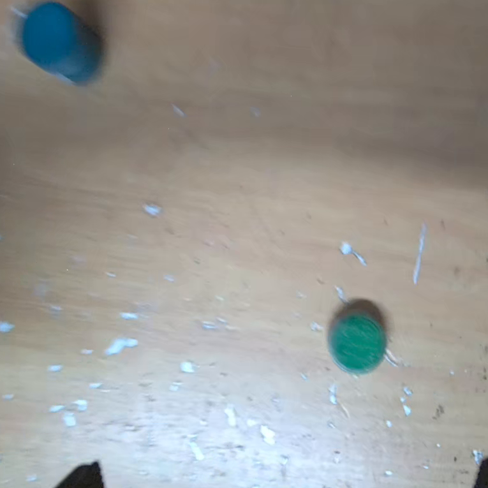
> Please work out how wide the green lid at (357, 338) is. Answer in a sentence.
The true width of the green lid at (357, 338) is 31 millimetres.
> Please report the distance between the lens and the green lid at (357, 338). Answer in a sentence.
The scene depth at the green lid at (357, 338) is 235 millimetres.
